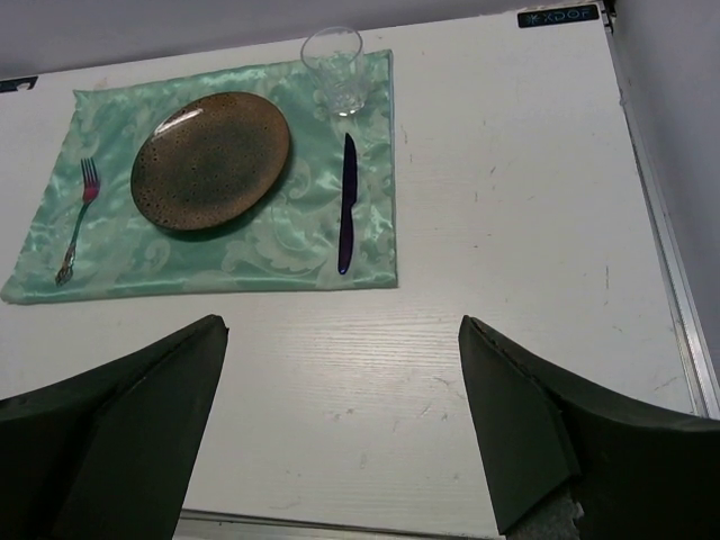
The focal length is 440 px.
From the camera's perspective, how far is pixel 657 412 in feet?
0.238

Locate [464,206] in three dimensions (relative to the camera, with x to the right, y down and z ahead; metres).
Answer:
(0.127, -0.086, 0.540)

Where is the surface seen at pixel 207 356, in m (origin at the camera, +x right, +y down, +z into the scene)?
(-0.046, 0.024, 0.133)

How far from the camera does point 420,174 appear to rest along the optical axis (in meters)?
0.570

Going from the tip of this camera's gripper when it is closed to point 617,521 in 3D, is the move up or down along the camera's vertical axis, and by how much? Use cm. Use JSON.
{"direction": "down", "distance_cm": 1.9}

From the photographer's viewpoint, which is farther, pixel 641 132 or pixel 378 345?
pixel 641 132

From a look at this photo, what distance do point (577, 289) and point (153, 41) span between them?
78.7 cm

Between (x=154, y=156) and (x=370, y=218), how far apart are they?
35.7 centimetres

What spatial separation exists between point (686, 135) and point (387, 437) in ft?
1.540

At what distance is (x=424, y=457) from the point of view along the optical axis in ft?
1.430

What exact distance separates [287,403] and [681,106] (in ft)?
1.838

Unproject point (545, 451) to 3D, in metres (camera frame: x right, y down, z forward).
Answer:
(0.035, 0.033, 0.082)

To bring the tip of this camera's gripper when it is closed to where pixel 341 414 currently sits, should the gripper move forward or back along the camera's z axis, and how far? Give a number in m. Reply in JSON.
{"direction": "forward", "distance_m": 0.319}

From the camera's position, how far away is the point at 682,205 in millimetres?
479

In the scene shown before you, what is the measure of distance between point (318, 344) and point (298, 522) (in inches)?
7.14

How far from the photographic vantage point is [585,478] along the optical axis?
2.66 inches

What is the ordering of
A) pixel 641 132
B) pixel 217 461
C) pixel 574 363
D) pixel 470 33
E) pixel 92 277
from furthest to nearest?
pixel 470 33 → pixel 92 277 → pixel 641 132 → pixel 217 461 → pixel 574 363

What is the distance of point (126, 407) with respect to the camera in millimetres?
87

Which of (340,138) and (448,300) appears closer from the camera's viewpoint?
(448,300)

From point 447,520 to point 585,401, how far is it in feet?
1.292

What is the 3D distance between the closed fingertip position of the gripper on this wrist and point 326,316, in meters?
0.370

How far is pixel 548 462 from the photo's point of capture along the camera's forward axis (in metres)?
0.081

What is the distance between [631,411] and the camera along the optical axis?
0.072 m

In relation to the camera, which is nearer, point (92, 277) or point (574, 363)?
point (574, 363)

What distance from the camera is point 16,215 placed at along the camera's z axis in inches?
27.08

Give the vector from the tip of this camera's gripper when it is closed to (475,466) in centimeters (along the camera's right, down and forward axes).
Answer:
(11.7, 16.7, 27.4)

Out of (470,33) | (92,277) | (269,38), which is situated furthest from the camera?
(269,38)
